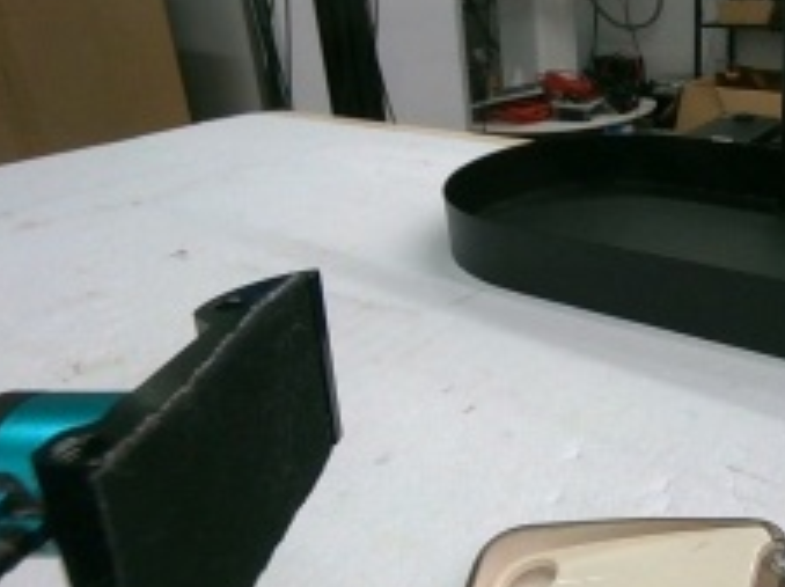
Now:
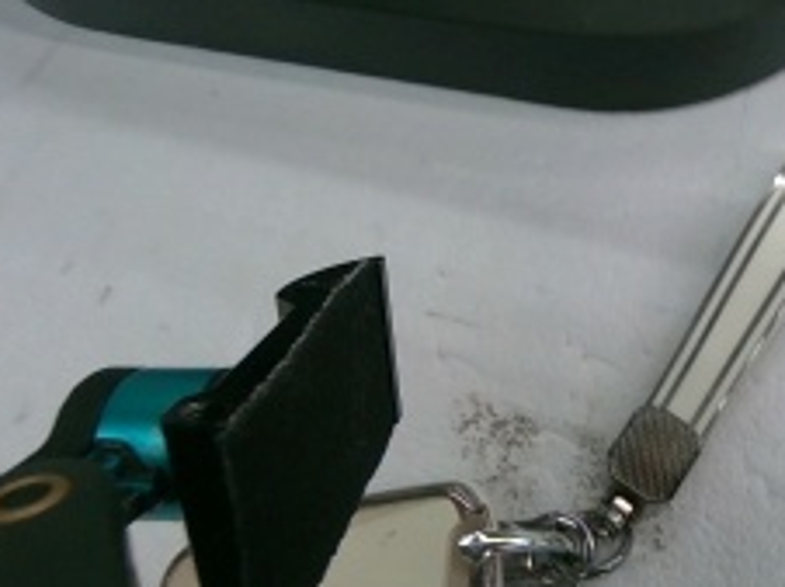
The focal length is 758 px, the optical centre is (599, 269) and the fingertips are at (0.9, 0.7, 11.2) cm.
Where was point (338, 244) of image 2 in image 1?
[657, 415]
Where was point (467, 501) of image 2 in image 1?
[774, 532]
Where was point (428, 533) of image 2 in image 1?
[739, 547]
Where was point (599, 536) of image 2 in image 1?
out of view
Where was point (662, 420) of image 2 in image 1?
out of view
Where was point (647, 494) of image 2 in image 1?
out of view
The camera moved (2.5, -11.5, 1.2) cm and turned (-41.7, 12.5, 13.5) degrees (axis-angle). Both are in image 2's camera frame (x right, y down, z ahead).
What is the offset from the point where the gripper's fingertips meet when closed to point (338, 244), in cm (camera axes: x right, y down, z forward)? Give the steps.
In image 1: (657, 415)
Lens distortion: small
Corrected for the turn = (657, 415) rotated by (41.7, -12.5, -13.5) degrees = (443, -179)
Disparity in y = -179 - 244 = -423 px
Pixels from centre = -179 - 269 = -448 px
Depth = (focal length · move down - pixels from centre · move ahead) / disparity = (758 · (-11.5) - (-448) · 1.2) / (-423) = (-8717 - (-537.6)) / (-423) = -8179.4 / (-423) = 19.3 cm
Right of the camera = (x - centre x) · depth / focal length = (338 - 599) · 19.3 / 758 = -6.6 cm
Down from the camera = (y - centre y) · depth / focal length = (244 - 269) · 19.3 / 758 = -0.6 cm
Offset = (right, down, depth) - fingertips = (-6.6, -0.6, 19.3) - (0.9, 0.7, 11.2) = (-7.5, -1.3, 8.1) cm
Between the fingers? no
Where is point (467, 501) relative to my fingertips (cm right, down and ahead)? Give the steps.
In image 1: (774, 532)
Lens distortion: small
Corrected for the turn = (774, 532) rotated by (41.7, -12.5, -13.5) degrees = (591, -72)
Disparity in y = -72 - 501 = -573 px
Pixels from centre = -72 - 269 = -341 px
Depth = (focal length · move down - pixels from centre · move ahead) / disparity = (758 · (-11.5) - (-341) · 1.2) / (-573) = (-8717 - (-409.2)) / (-573) = -8307.8 / (-573) = 14.5 cm
Right of the camera = (x - centre x) · depth / focal length = (467 - 599) · 14.5 / 758 = -2.5 cm
Down from the camera = (y - centre y) · depth / focal length = (501 - 269) · 14.5 / 758 = 4.4 cm
Offset = (right, down, depth) - fingertips = (-2.5, 4.4, 14.5) - (0.9, 0.7, 11.2) = (-3.4, 3.7, 3.3) cm
Between the fingers? no
